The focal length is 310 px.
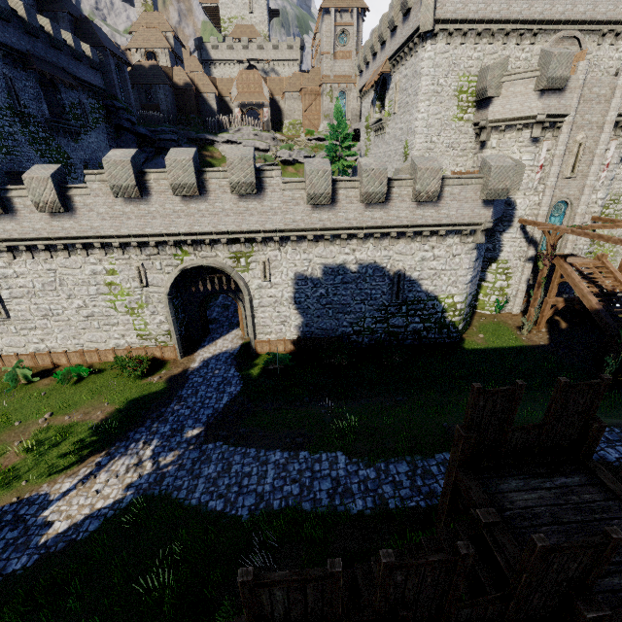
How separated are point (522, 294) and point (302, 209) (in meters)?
19.8

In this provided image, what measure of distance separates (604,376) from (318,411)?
36.5ft

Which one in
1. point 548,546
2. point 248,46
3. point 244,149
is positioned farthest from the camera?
point 248,46

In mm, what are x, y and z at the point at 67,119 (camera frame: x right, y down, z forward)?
(-23191, -18284, 29625)

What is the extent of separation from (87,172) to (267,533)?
60.0 ft

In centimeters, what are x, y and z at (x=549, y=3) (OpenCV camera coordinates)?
(1578, -2034, 2056)

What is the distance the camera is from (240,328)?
2412cm

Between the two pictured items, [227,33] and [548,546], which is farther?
[227,33]

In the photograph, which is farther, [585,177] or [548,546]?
[585,177]

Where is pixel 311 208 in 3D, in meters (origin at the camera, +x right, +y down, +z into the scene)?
(0.03, -5.75, 17.44)

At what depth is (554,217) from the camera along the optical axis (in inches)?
928

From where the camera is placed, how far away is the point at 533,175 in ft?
72.3

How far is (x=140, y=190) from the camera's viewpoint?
16.2 metres

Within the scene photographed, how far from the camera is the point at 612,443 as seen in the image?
34.4 ft

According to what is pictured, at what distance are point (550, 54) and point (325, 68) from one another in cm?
3914

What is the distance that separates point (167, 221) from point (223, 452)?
40.5ft

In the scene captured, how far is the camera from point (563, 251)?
2436 cm

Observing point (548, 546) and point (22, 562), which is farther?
point (22, 562)

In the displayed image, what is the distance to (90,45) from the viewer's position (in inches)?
1390

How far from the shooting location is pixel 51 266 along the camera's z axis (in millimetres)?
18125

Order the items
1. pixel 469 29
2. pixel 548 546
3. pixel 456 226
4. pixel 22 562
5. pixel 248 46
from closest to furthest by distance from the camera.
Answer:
1. pixel 548 546
2. pixel 22 562
3. pixel 456 226
4. pixel 469 29
5. pixel 248 46

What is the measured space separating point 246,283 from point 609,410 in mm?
19551

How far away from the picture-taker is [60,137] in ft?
93.7
